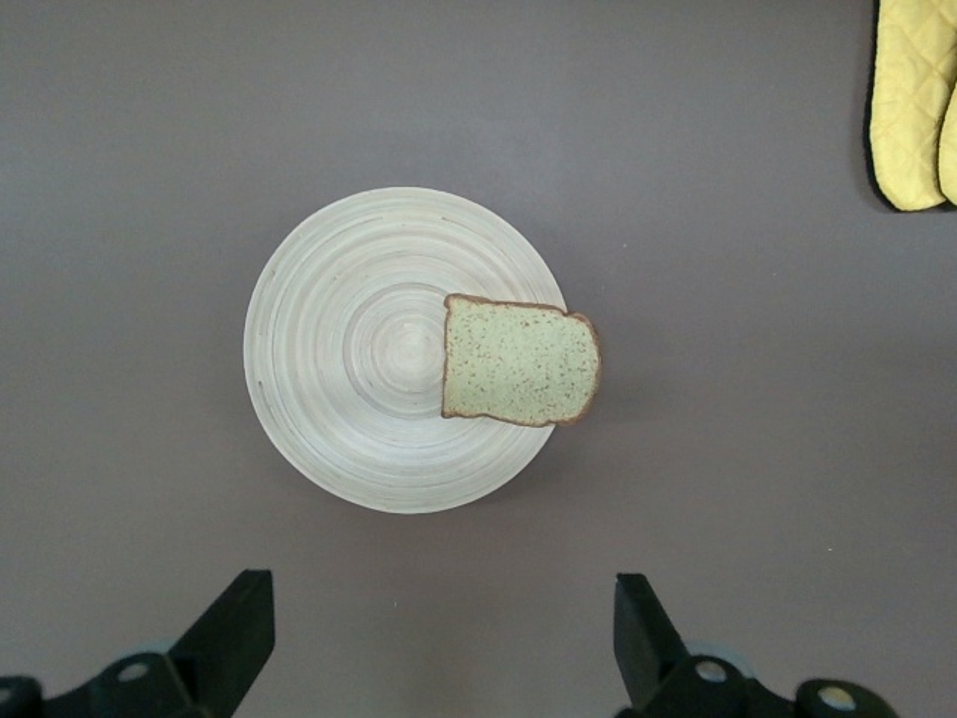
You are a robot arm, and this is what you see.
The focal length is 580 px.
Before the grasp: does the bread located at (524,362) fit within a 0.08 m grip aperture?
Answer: No
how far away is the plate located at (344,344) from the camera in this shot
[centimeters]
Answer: 55.1
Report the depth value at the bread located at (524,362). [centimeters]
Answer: 51.5
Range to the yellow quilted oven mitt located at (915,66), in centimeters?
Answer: 50.0
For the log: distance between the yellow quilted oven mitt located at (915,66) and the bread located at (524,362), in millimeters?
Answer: 426
